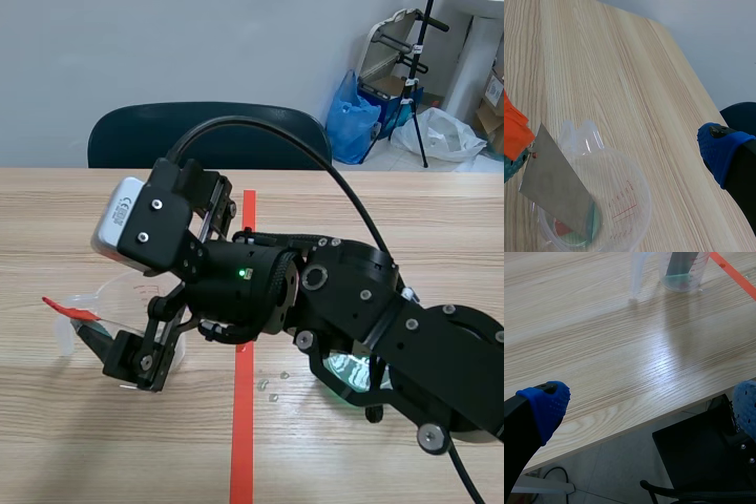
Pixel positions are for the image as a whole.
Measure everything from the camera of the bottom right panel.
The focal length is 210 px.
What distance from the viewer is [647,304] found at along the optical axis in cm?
35.1

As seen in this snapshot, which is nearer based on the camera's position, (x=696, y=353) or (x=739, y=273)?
(x=696, y=353)

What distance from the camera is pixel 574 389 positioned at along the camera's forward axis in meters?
0.284

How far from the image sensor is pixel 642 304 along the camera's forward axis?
1.154 ft

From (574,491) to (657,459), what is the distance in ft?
1.174

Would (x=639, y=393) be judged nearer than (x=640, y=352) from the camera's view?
Yes

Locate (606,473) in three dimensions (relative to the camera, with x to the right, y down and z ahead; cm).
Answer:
(-9.6, 39.2, 84.0)

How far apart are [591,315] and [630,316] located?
67 millimetres

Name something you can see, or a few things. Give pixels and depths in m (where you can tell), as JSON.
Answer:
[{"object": "grey metal sheet", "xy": [679, 261], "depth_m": 0.304}, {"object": "clear measuring cup", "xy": [683, 273]}]

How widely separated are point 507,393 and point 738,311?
0.370 m

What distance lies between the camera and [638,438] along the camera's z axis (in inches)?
35.22

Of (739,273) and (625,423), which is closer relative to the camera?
(625,423)

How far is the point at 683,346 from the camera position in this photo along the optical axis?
301 millimetres

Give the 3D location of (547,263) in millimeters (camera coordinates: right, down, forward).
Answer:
(-173, -239, 436)

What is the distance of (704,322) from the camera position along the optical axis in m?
0.321

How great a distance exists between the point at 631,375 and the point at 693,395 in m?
0.087

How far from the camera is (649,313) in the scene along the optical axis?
1.113 ft

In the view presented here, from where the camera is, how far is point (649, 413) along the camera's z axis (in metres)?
0.257
